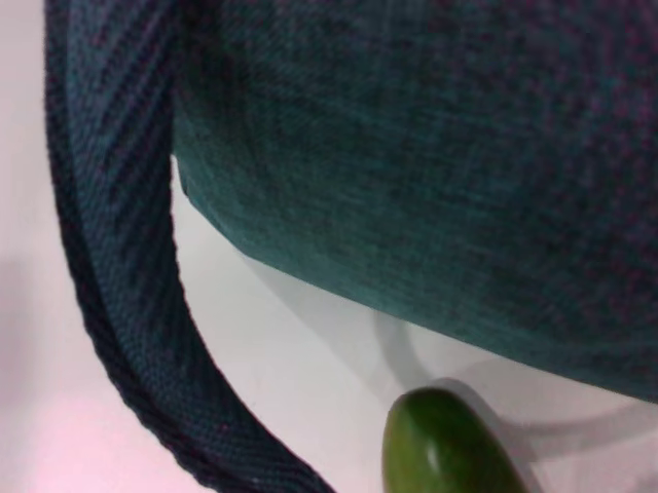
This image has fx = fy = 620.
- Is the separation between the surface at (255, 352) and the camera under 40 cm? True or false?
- true
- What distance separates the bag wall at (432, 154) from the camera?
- 10.6 cm
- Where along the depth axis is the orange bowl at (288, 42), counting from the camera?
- can't see any orange bowl
